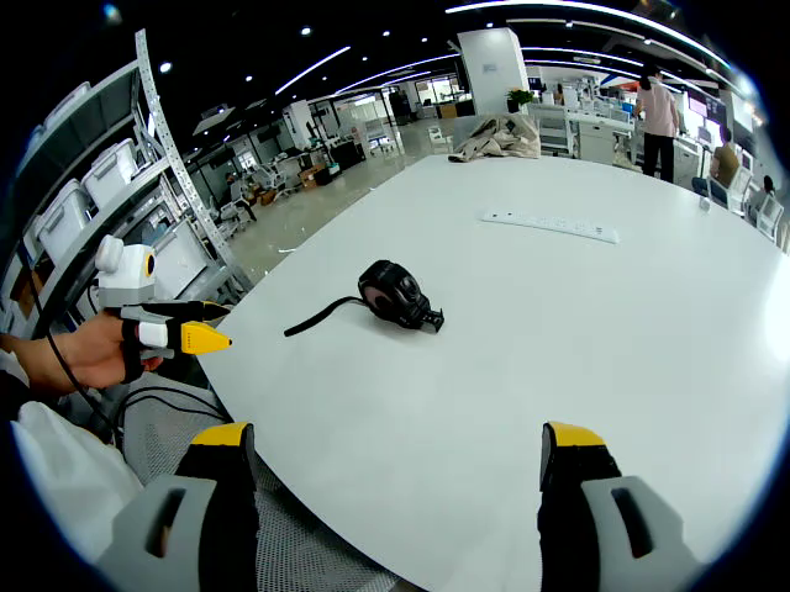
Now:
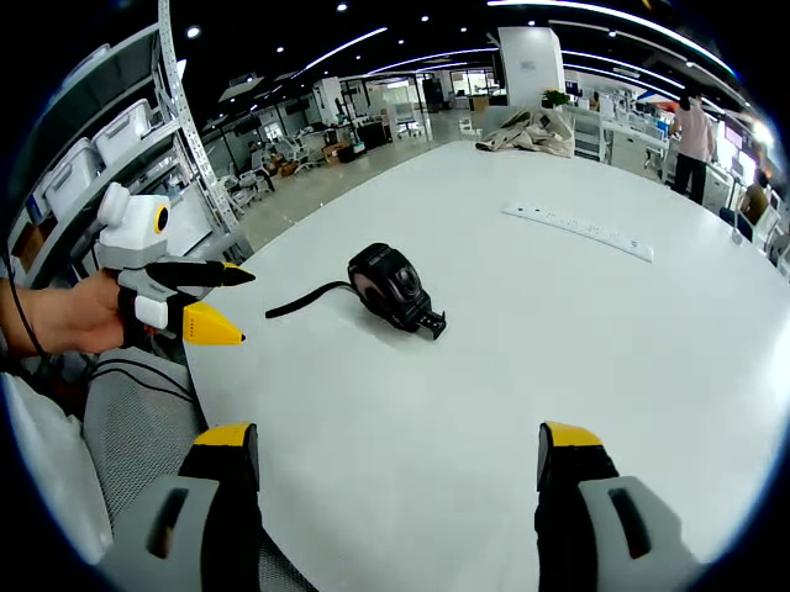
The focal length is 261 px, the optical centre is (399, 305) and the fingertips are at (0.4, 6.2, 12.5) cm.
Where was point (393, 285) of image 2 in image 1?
[398, 292]
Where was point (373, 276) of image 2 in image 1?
[382, 287]
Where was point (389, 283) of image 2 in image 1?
[395, 290]
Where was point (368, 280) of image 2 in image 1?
[377, 290]
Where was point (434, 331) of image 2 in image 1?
[435, 325]
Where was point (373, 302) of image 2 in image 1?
[382, 309]
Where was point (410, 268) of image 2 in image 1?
[410, 277]
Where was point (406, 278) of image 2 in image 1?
[409, 285]
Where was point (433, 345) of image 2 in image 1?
[436, 338]
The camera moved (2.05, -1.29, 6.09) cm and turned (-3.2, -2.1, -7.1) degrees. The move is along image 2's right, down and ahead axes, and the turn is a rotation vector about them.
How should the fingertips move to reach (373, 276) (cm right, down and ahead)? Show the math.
In image 1: (382, 287)
Lens distortion: small
Corrected for the turn = (382, 287) rotated by (3.2, 2.1, 7.1) degrees = (395, 271)
Parallax in x = 395 - 373 = 22 px
Pixels from centre = 395 - 399 = -4 px
Depth = (focal length × move right - pixels from centre × move ahead) / parallax = (261 × 2.05 - (-4) × 6.09) / 22 = (535.05 - (-24.36)) / 22 = 559.41 / 22 = 25.4 cm
Right of the camera = (x - centre x) × depth / focal length = (373 - 399) × 25.4 / 261 = -2.5 cm
Down from the camera = (y - centre y) × depth / focal length = (276 - 305) × 25.4 / 261 = -2.8 cm
From the fingertips = (right, down, depth) - fingertips = (-2.5, -2.8, 25.4) - (0.4, 6.2, 12.5) = (-2.9, -9.0, 12.9) cm
Would the fingertips close on that exact spot? no
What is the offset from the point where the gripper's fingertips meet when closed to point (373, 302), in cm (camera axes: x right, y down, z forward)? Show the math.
In image 1: (382, 309)
Lens distortion: small
Corrected for the turn = (382, 309) rotated by (3.2, 2.1, 7.1) degrees = (392, 293)
Parallax in x = 392 - 373 = 19 px
Pixels from centre = 392 - 399 = -7 px
Depth = (focal length × move right - pixels from centre × move ahead) / parallax = (261 × 2.05 - (-7) × 6.09) / 19 = (535.05 - (-42.63)) / 19 = 577.68 / 19 = 30.4 cm
Right of the camera = (x - centre x) × depth / focal length = (373 - 399) × 30.4 / 261 = -3.0 cm
Down from the camera = (y - centre y) × depth / focal length = (302 - 305) × 30.4 / 261 = -0.3 cm
From the fingertips = (right, down, depth) - fingertips = (-3.0, -0.3, 30.4) - (0.4, 6.2, 12.5) = (-3.4, -6.5, 17.9) cm
Would the fingertips close on that exact spot? no
